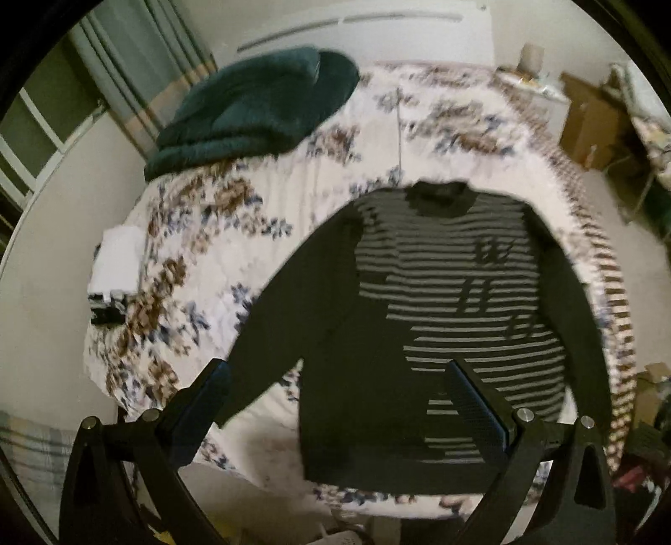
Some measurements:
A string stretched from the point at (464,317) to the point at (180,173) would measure 1.087 m.
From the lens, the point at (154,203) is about 0.787 m away.
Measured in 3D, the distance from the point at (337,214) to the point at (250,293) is 0.246 m.
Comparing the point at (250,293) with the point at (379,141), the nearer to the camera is the point at (250,293).
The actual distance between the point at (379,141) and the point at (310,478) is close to 0.828 m.
